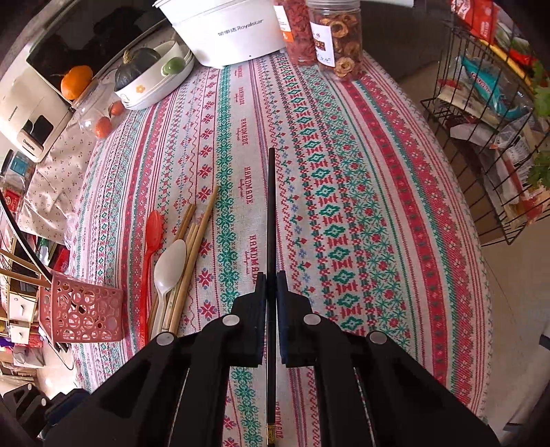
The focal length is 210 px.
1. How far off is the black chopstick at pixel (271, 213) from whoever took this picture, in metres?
approx. 0.141 metres
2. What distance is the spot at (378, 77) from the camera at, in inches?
approx. 7.6 inches
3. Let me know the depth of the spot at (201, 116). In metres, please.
approx. 0.245 metres
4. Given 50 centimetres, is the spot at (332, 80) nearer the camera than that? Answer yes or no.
yes
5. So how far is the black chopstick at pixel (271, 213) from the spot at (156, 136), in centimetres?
approx. 24.6 centimetres
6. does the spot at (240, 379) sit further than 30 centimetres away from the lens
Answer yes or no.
no
